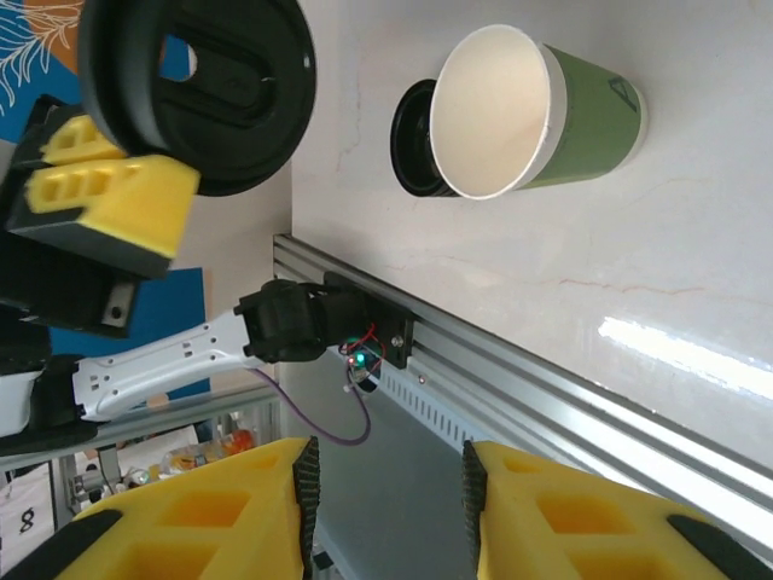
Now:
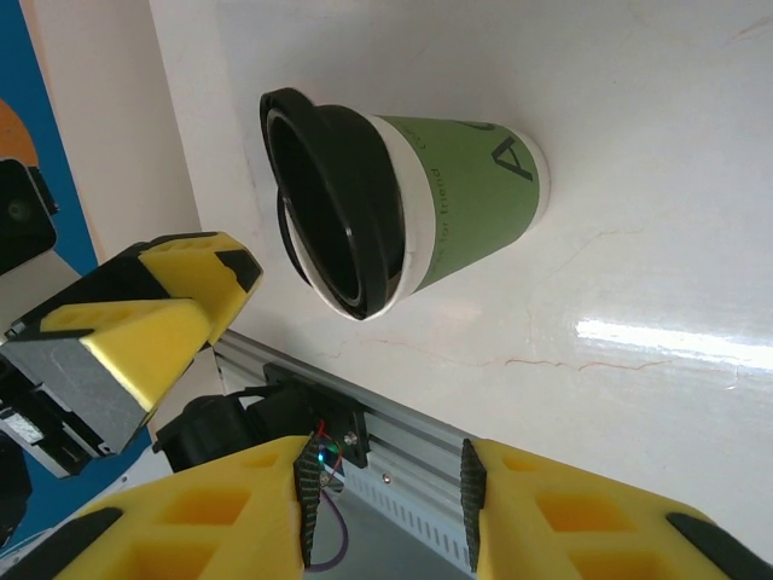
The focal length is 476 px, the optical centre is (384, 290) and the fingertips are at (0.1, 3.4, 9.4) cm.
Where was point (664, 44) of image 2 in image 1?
[768, 27]
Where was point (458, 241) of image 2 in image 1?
[569, 157]
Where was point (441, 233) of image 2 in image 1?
[559, 148]
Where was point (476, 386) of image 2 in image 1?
[528, 301]
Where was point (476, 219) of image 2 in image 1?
[584, 139]
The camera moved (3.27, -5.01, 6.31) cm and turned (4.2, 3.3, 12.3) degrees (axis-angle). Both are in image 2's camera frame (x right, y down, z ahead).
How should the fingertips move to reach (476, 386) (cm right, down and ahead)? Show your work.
In image 1: (528, 301)
Lens distortion: small
Without the rotation = (528, 301) rotated by (-4.2, -3.3, -12.3) degrees = (502, 308)
Parallax in y = 308 − 386 = -78 px
Pixels from centre = 308 − 290 = 18 px
Depth = (focal length × move down − pixels from centre × move ahead) ÷ parallax = (476 × (-5.01) − 18 × 6.31) ÷ (-78) = (-2384.76 − 113.58) ÷ (-78) = -2498.34 ÷ (-78) = 32.0 cm
Right of the camera = (x − centre x) × depth ÷ focal length = (476 − 384) × 32.0 ÷ 476 = 6.2 cm
Down from the camera = (y − centre y) × depth ÷ focal length = (386 − 290) × 32.0 ÷ 476 = 6.5 cm
From the fingertips = (right, down, depth) − fingertips = (6.2, 6.5, 32.0) − (0.1, 3.4, 9.4) = (6.1, 3.1, 22.6) cm
If I closed now, would that point be between the fingertips? no
